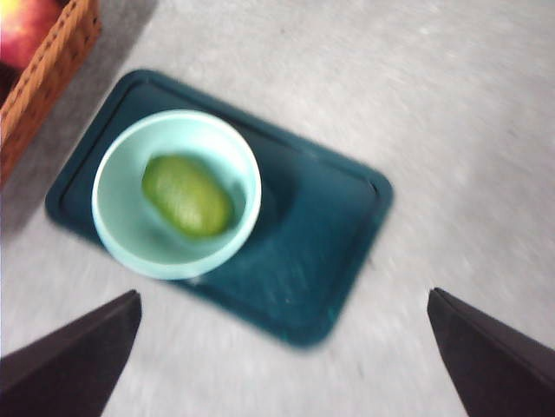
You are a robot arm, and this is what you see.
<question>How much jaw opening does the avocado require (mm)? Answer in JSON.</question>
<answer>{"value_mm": 46}</answer>
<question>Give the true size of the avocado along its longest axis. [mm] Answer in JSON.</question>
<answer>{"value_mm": 79}</answer>
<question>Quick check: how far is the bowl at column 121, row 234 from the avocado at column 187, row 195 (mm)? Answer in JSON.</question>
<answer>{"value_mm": 56}</answer>
